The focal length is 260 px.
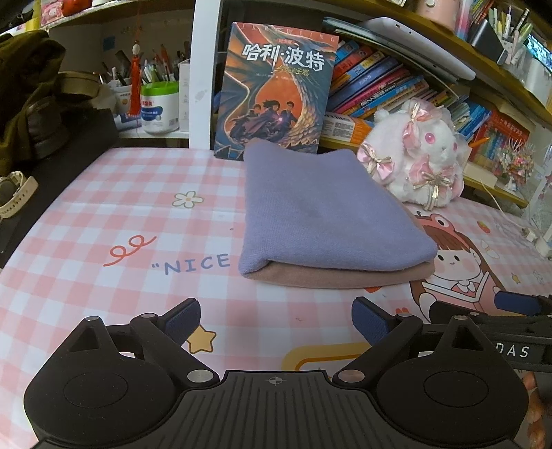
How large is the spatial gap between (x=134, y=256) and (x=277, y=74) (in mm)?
310

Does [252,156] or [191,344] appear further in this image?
[252,156]

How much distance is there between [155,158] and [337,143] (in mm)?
315

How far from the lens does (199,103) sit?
1.190ft

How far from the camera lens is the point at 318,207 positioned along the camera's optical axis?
25.0 cm

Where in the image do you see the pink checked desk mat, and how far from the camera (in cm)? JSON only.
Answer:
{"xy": [121, 221], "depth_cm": 26.0}

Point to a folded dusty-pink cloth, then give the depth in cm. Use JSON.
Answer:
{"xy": [331, 276], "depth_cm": 22.1}

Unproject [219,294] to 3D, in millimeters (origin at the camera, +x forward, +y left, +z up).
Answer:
(215, 50, -47)

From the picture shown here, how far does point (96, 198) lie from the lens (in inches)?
11.12

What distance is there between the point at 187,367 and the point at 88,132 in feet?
1.494

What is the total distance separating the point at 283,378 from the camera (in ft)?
0.197

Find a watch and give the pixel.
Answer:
[14, 193]

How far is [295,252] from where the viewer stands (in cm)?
19.9

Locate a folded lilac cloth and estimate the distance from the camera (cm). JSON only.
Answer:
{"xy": [321, 214], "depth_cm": 24.2}

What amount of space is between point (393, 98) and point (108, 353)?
0.560 m

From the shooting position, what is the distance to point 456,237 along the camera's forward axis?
346mm

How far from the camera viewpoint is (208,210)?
29.7 centimetres

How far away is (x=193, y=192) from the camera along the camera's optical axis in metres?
0.320

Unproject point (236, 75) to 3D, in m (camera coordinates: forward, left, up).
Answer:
(0.330, 0.061, 0.245)

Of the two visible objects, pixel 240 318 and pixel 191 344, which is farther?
pixel 240 318

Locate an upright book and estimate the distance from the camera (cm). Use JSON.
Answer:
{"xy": [276, 90], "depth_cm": 33.6}

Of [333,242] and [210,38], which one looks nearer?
[333,242]
